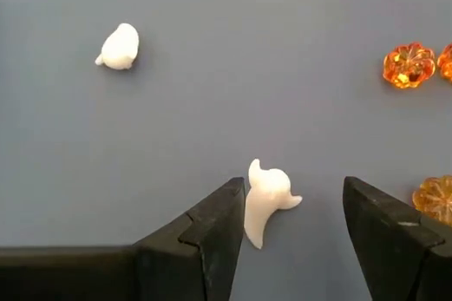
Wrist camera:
**need to line up on the white ghost near 265,201, how much each way
Roughly is fine. Don't use digits.**
one centimetre to the left / one centimetre down

**How far forward must the end effector still travel before its fingertips draw even with the orange pumpkins near 410,65? Roughly is fine. Don't use digits.**
five centimetres

**L/R offset to the orange pumpkins near 410,65 from the tips? Roughly is fine. Don't use digits.**
six centimetres to the right

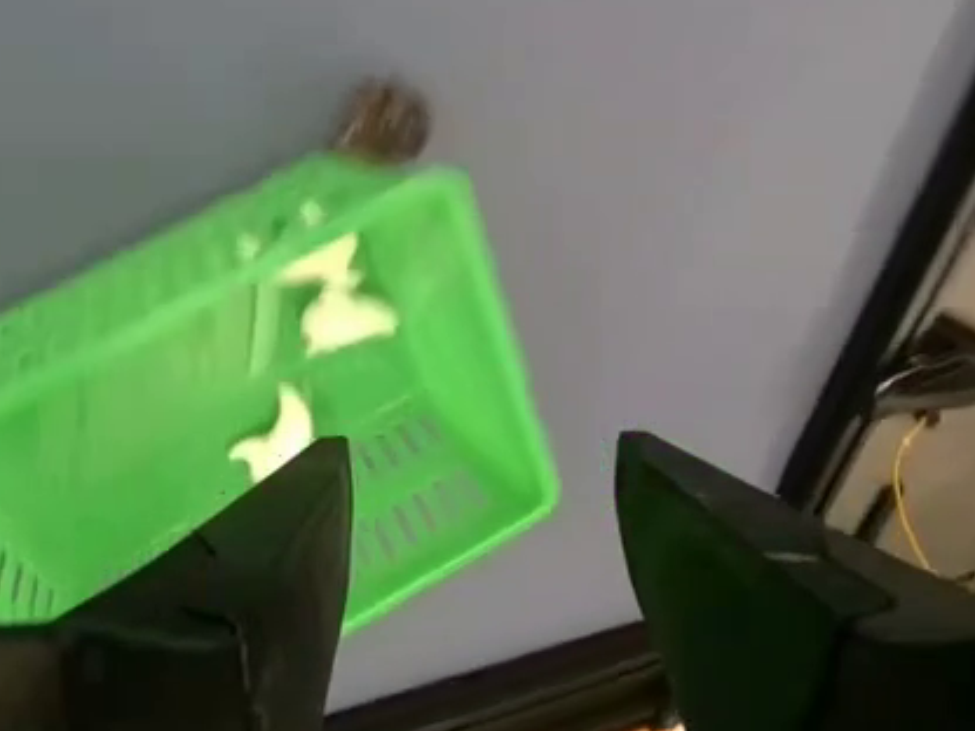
**How far forward must the end effector still travel before its fingertips draw even with the green tray near 132,472? Roughly is fine. Don't use digits.**
nine centimetres

**L/R offset to the green tray near 132,472 from the tips? Roughly is fine. Don't use digits.**
nine centimetres to the left

